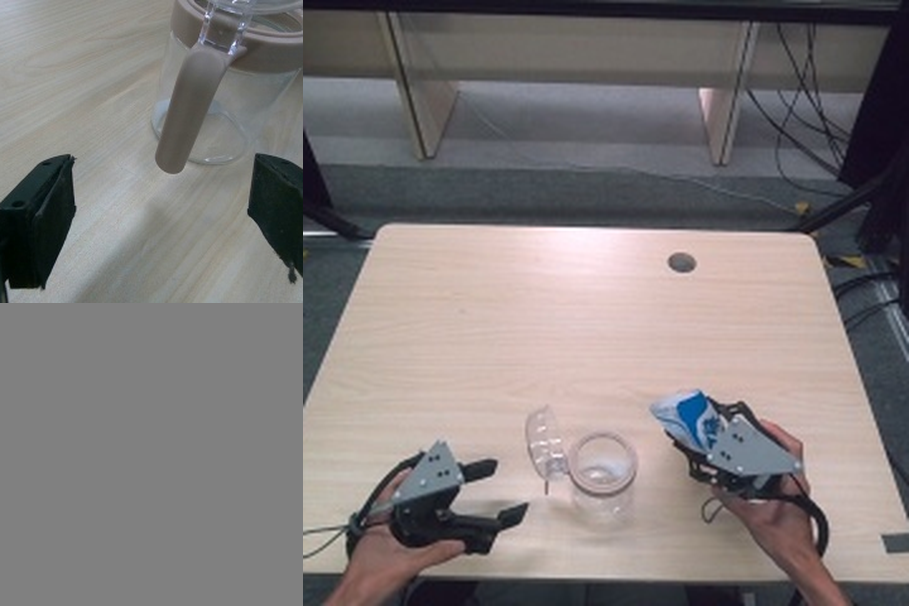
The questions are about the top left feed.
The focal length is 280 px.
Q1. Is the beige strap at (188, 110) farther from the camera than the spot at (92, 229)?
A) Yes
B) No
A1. B)

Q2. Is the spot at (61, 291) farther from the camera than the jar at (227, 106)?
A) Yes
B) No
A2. B)

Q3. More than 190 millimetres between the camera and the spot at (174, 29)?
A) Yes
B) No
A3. B)

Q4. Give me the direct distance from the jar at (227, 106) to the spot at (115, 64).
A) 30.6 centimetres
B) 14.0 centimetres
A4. B)

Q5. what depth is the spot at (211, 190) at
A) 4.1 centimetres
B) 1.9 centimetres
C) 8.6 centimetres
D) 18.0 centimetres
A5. D)

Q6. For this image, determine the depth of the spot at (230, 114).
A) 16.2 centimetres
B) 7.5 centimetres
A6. A)

